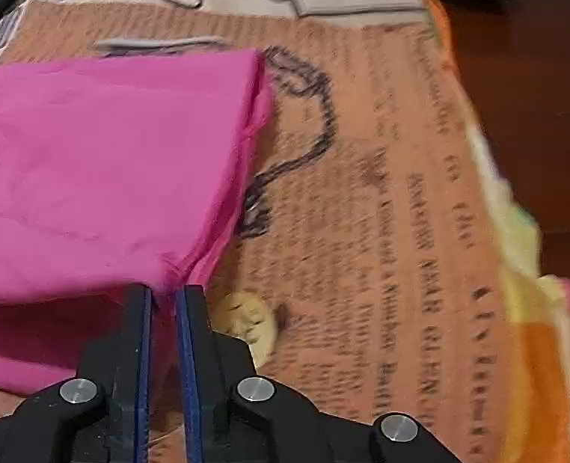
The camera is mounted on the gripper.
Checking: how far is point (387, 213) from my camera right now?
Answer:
Maybe 28.4 cm.
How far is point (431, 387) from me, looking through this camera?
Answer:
Point (431, 387) sits about 21.1 cm away.
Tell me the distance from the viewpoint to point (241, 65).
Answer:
31.0 cm or so.
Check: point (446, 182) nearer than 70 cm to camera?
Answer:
yes
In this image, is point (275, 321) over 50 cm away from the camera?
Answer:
no
